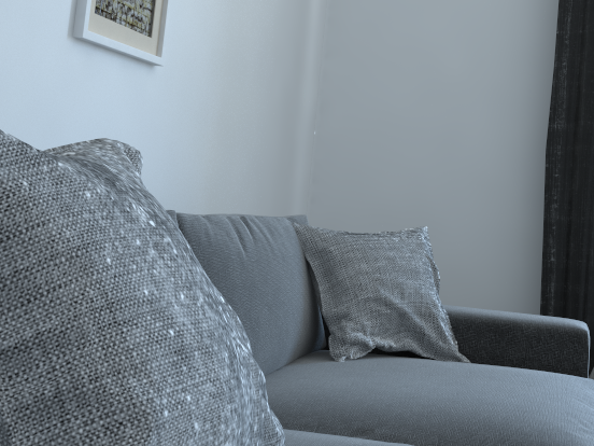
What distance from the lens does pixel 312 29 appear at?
388cm

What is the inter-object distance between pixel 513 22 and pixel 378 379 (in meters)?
2.19

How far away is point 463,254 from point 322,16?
1170 millimetres

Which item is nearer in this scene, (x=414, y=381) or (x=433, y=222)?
(x=414, y=381)

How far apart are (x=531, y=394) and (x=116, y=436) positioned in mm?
1331

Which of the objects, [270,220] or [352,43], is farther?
[352,43]

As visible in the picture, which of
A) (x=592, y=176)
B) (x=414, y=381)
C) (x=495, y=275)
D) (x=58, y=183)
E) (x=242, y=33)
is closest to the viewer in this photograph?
(x=58, y=183)

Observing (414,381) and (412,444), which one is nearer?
(412,444)

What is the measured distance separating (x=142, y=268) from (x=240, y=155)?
220 centimetres

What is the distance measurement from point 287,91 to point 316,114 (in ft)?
1.50

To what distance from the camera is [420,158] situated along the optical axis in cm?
396

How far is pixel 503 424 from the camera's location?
1798mm

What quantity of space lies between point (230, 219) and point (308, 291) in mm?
442

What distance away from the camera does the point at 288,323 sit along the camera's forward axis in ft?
7.49

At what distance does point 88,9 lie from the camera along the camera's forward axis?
2066 millimetres

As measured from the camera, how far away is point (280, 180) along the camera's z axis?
366 centimetres

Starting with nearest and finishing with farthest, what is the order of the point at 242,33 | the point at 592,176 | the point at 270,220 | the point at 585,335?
1. the point at 270,220
2. the point at 585,335
3. the point at 242,33
4. the point at 592,176

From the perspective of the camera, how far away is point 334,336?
2.42m

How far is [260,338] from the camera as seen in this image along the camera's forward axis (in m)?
2.09

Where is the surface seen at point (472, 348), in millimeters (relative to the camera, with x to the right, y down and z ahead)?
(482, 339, 2636)

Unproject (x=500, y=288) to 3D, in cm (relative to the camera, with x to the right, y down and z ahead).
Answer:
(83, 26, 387)

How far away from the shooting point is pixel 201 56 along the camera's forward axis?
2.77 m

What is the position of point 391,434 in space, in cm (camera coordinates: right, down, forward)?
(17, 37, 176)
